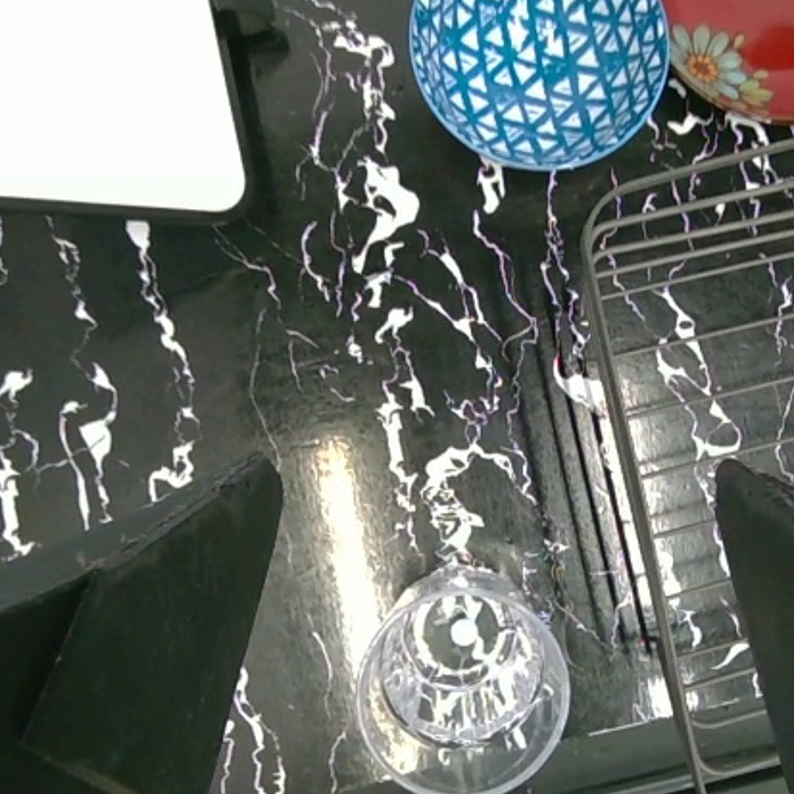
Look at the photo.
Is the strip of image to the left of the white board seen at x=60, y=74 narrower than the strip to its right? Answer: Yes
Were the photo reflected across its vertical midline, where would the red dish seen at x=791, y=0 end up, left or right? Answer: Left
